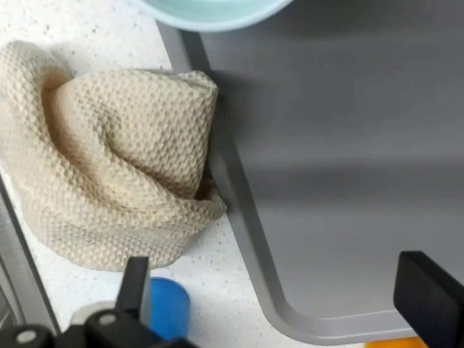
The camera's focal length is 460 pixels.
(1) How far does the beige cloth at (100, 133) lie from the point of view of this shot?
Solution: Estimated at 10.9 inches.
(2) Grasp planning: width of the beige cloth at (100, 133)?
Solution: I'd put it at 5.5 inches.
